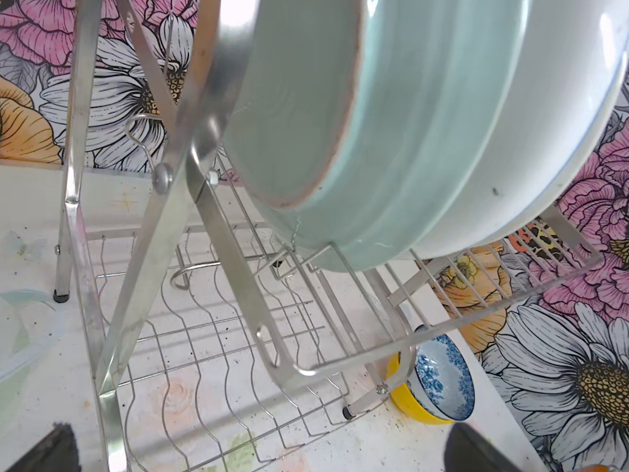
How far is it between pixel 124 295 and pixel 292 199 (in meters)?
0.088

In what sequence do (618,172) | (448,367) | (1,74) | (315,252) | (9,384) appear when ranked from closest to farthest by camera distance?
1. (315,252)
2. (9,384)
3. (1,74)
4. (448,367)
5. (618,172)

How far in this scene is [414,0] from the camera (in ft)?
0.332

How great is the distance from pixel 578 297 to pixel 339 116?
722 mm

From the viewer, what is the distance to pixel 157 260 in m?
0.144

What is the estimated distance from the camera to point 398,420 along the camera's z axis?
54.7cm

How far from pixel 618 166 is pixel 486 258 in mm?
243

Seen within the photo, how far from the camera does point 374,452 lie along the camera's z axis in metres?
0.491

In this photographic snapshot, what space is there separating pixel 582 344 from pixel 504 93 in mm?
731

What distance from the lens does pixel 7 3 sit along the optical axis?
1.147 feet

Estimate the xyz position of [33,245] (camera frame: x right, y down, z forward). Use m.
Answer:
(-0.333, 0.010, 0.399)

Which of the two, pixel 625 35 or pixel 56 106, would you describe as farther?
pixel 56 106

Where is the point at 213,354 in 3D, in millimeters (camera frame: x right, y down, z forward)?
(-127, 136, 447)

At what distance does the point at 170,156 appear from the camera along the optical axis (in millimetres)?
117

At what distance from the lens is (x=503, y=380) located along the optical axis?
77.6cm

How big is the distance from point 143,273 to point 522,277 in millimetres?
754

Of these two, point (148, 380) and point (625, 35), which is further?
point (148, 380)

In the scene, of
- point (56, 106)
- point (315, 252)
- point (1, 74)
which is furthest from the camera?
point (56, 106)

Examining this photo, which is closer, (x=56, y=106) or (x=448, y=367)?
(x=56, y=106)

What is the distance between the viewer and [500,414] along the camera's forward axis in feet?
2.232

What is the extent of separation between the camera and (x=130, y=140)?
534mm

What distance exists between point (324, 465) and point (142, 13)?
542 millimetres

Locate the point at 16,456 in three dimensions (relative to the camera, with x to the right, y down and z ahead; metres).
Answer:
(-0.253, 0.176, 0.285)
